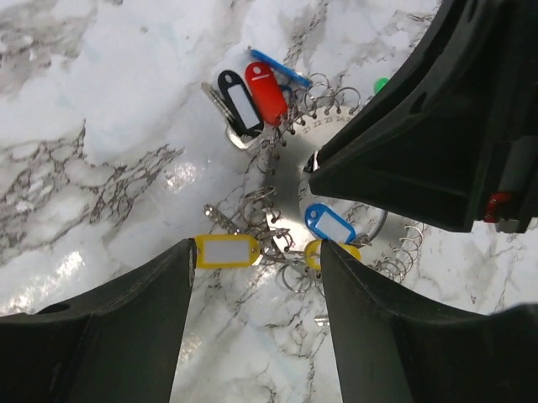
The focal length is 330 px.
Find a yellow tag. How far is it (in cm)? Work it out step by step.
Pixel: (227, 251)
Endpoints: (227, 234), (227, 267)
Apparent size = 267 - 234 = 33 px
True size ~ 2.2 cm
Depth = focal length * true size / apparent size = 330 * 2.2 / 33 = 22.0 cm
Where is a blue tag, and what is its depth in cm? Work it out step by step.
Pixel: (322, 220)
Endpoints: (320, 237), (337, 214)
Apparent size = sqrt((337 - 320)**2 + (237 - 214)**2) = 29 px
True size ~ 2.3 cm
Depth = focal length * true size / apparent size = 330 * 2.3 / 29 = 26.2 cm
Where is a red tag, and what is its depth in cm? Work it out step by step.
Pixel: (267, 96)
Endpoints: (252, 63), (279, 120)
Apparent size = sqrt((279 - 252)**2 + (120 - 63)**2) = 63 px
True size ~ 4.6 cm
Depth = focal length * true size / apparent size = 330 * 4.6 / 63 = 24.1 cm
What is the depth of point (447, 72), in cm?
10.4
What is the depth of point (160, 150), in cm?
21.0
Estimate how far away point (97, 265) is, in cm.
19.1
